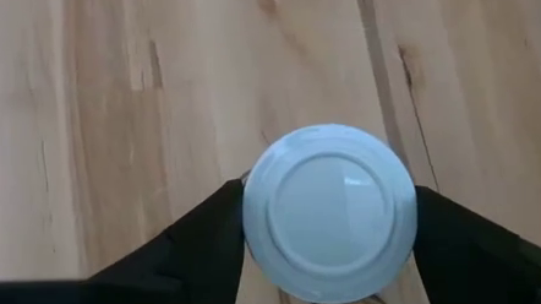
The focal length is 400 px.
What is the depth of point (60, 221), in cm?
21.2
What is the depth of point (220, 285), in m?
0.079
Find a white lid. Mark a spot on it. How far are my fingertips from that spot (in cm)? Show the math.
Where the fingertips would meet: at (331, 202), depth ~ 10.9 cm
White lid: at (331, 196), depth ~ 10.0 cm
Forward = object depth - fingertip depth = 10.0 - 10.9 = -0.9 cm
Right of the fingertips ~ -0.1 cm
Down from the fingertips ~ -0.3 cm
Total distance = sqrt(forward**2 + right**2 + down**2) = sqrt((-0.9)**2 + (-0.1)**2 + (-0.3)**2) = 1.0 cm
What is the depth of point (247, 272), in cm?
20.3
